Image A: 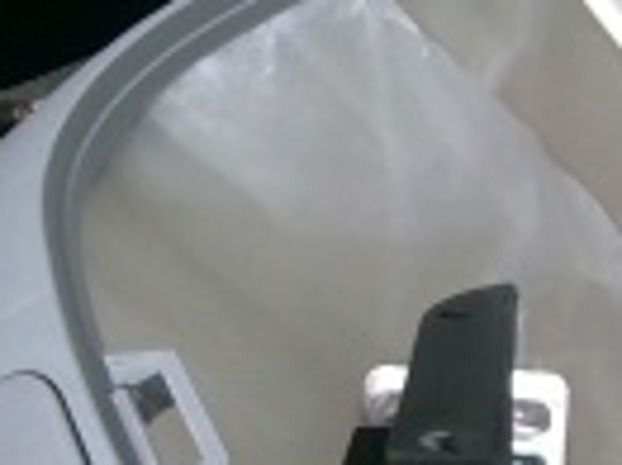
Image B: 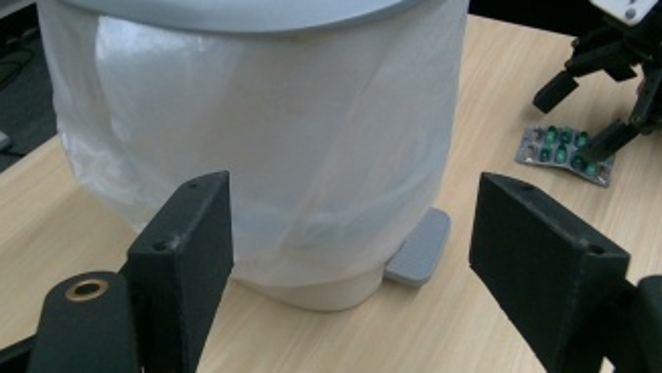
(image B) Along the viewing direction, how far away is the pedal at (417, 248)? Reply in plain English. From the lens, the pedal at (417, 248) is about 33.1 cm away.
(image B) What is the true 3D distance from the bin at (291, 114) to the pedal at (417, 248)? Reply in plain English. As the crow flies, the bin at (291, 114) to the pedal at (417, 248) is 19.1 cm.
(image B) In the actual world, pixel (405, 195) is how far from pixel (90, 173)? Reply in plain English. Straight-line distance, pixel (405, 195) to pixel (90, 173): 17.4 cm.
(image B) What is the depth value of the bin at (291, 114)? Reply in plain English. The bin at (291, 114) is at a depth of 17.4 cm.
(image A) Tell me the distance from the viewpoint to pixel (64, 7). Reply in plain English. Pixel (64, 7) is at a depth of 103.8 cm.
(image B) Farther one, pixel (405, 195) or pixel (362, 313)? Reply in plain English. Comparing pixel (405, 195) with pixel (362, 313), the object at greater depth is pixel (362, 313).
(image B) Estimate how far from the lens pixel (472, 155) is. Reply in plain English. Relative to the camera, pixel (472, 155) sits at a depth of 43.1 cm.
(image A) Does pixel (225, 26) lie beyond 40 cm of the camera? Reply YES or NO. NO
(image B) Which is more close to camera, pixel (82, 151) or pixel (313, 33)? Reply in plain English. Measured from the camera, the closer of pixel (82, 151) and pixel (313, 33) is pixel (313, 33).
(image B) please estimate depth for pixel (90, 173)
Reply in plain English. The distance between the lens and pixel (90, 173) is 23.9 cm.
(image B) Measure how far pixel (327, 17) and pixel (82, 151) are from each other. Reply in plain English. Taking depth into account, pixel (327, 17) and pixel (82, 151) are 17.2 cm apart.
